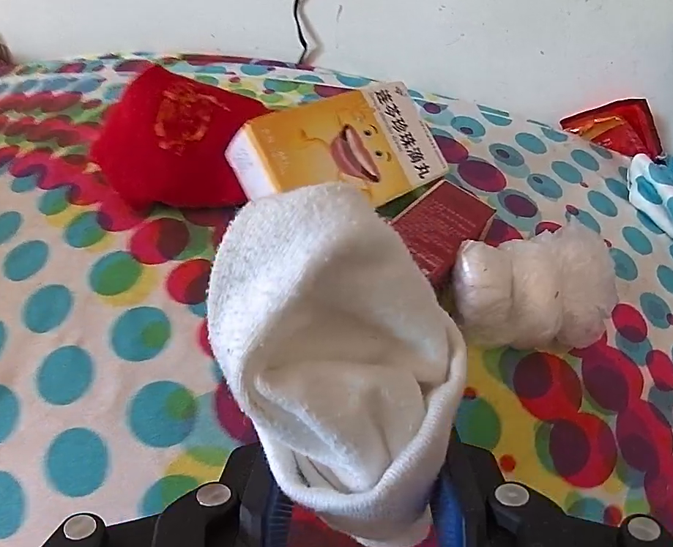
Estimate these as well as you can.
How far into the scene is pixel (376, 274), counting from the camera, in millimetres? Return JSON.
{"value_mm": 79}
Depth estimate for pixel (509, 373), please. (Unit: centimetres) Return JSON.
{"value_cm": 16.2}
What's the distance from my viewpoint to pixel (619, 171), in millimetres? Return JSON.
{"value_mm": 285}
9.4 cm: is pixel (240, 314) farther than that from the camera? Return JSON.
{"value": false}
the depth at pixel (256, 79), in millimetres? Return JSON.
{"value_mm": 292}
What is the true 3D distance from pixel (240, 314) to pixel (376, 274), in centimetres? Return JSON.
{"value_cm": 2.4}
